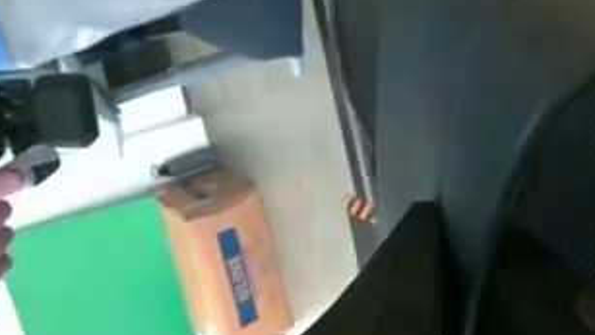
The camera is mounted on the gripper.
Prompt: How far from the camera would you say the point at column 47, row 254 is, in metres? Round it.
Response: 3.0 m

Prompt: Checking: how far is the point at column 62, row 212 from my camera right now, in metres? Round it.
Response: 3.2 m

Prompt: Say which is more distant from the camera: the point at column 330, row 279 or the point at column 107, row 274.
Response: the point at column 107, row 274

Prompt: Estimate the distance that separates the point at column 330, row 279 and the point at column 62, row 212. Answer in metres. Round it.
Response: 1.4 m

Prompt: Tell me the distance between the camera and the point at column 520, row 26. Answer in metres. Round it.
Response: 0.1 m

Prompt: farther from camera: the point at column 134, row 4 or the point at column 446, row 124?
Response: the point at column 134, row 4

